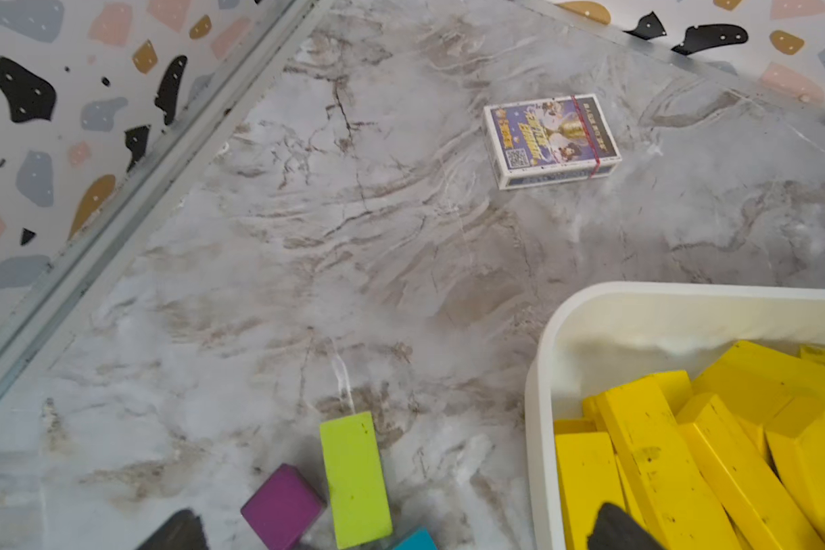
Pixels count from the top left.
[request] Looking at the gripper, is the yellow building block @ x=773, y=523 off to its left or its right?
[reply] Right.
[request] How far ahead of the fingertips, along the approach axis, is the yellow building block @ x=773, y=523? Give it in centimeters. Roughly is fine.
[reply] About 8 cm.
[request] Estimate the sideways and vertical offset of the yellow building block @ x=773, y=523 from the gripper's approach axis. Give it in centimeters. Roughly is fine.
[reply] 17 cm right, 10 cm down.
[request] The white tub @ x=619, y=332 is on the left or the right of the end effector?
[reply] Right.
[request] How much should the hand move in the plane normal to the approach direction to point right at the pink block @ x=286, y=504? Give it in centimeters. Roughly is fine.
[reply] 5 cm left, 10 cm down.
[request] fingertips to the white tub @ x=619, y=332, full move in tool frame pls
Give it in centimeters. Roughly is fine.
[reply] 13 cm right, 6 cm down, 16 cm forward.
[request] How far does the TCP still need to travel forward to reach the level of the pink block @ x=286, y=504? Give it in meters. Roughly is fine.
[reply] About 0.09 m.
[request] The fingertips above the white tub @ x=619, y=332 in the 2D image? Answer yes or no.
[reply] No.
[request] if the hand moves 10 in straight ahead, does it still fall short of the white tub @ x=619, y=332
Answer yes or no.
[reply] No.
